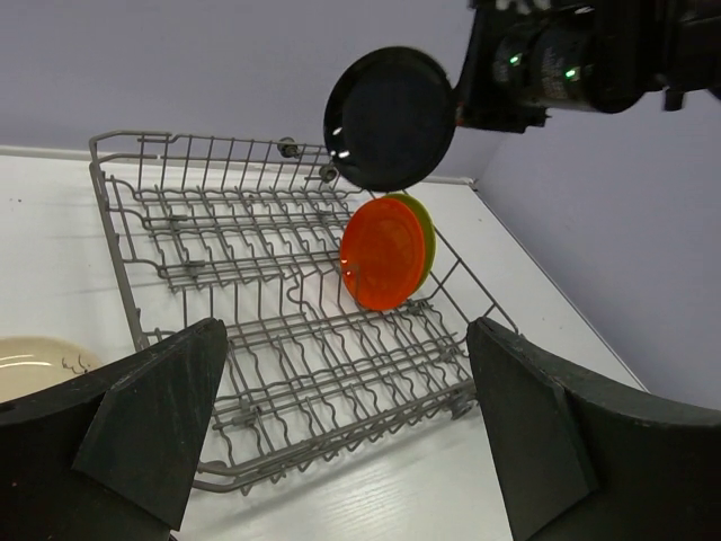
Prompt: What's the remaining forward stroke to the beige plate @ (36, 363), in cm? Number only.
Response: 10.7

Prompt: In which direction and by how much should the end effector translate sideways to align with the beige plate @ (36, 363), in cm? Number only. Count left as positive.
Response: 29.0

